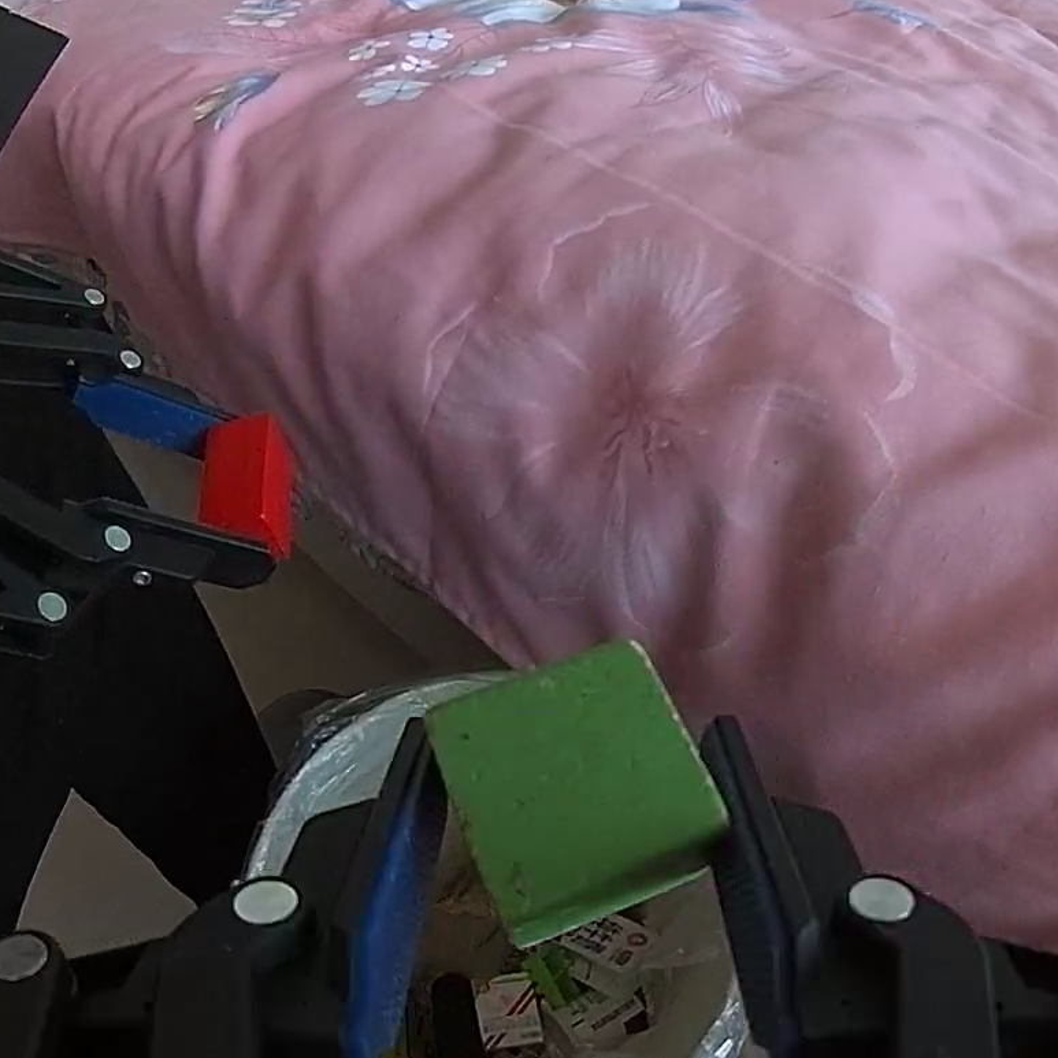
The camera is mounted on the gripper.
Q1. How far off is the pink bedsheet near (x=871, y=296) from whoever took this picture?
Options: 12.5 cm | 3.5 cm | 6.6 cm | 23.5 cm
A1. 23.5 cm

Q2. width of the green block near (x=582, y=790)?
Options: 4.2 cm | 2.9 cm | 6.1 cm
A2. 2.9 cm

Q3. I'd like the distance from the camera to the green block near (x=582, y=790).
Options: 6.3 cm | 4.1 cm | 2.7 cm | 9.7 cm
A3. 9.7 cm

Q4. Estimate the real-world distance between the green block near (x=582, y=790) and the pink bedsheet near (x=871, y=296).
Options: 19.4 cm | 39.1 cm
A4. 19.4 cm

